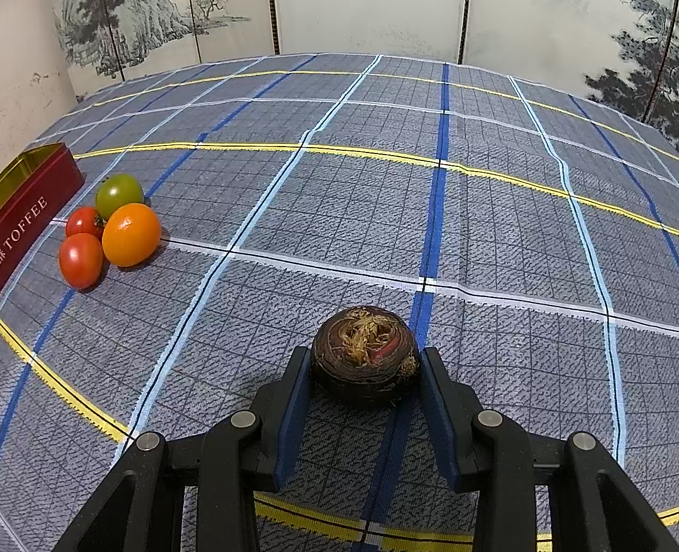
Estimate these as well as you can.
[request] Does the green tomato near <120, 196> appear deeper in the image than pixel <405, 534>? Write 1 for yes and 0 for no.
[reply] 1
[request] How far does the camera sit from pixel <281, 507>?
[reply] Depth: 9.3 centimetres.
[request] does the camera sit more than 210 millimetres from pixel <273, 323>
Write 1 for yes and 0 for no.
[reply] 0
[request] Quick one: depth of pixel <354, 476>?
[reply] Somewhere near 9.9 centimetres.
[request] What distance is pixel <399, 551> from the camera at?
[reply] Its depth is about 7.9 centimetres.
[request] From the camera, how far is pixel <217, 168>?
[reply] The camera is 22.9 centimetres from pixel <217, 168>.
